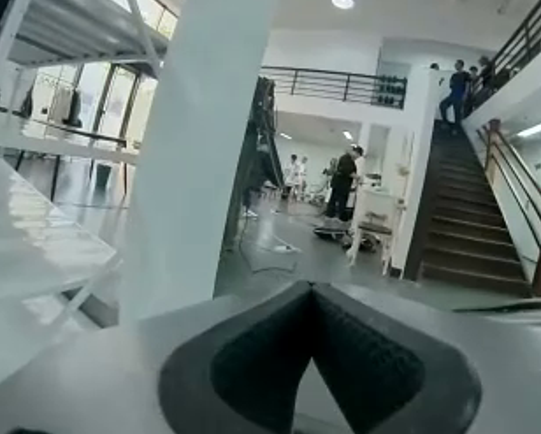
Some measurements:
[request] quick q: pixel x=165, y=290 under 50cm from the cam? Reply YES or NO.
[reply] NO.
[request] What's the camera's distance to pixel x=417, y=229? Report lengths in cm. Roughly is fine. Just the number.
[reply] 217
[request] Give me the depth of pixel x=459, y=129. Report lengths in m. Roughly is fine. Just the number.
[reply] 4.49
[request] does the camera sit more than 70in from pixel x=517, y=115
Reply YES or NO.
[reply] YES.
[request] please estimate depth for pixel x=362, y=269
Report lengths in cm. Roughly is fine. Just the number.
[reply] 239
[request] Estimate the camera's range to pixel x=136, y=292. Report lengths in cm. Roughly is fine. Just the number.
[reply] 81
